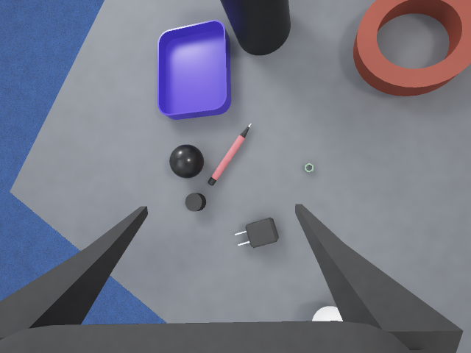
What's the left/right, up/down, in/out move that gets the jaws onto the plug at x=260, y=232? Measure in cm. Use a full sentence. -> The move that takes the tool tip to the plug at x=260, y=232, in its own frame, is 3.9 cm right, 7.6 cm down and 9.9 cm forward.
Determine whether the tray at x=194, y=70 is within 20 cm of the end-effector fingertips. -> No
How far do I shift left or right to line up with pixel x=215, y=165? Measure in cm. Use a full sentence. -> The lateral move that lines the hand up with pixel x=215, y=165 is 1.6 cm left.
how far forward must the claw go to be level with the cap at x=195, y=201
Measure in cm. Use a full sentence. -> Along the tool axis, the cap at x=195, y=201 sits beyond the tool tip by 13.7 cm.
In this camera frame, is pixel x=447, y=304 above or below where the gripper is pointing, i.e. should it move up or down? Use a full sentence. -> In this camera frame, the fingers aim at pixel x=447, y=304 once they move down.
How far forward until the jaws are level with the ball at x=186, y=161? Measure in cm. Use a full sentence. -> In the gripper's forward direction, the gap from the tips to the ball at x=186, y=161 measures 13.1 cm.
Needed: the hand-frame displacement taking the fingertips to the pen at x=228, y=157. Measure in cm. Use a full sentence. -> The gripper-frame move from the fingertips to the pen at x=228, y=157 is 0.2 cm right, 0.1 cm up and 15.3 cm forward.
